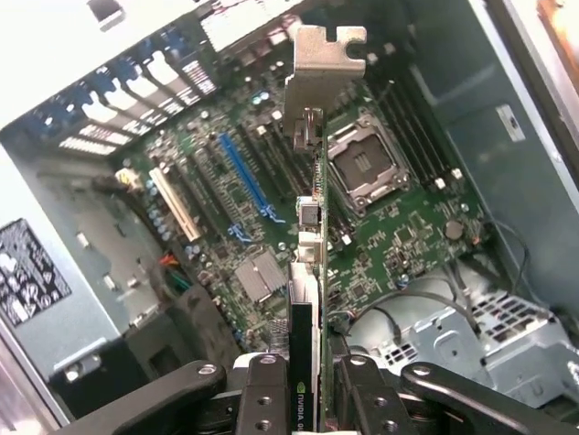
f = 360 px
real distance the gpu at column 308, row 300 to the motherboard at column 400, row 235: 29 cm
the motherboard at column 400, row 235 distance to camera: 40 cm
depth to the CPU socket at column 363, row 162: 39 cm
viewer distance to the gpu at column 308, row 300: 13 cm
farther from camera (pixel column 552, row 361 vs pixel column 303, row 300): Pixel column 552, row 361
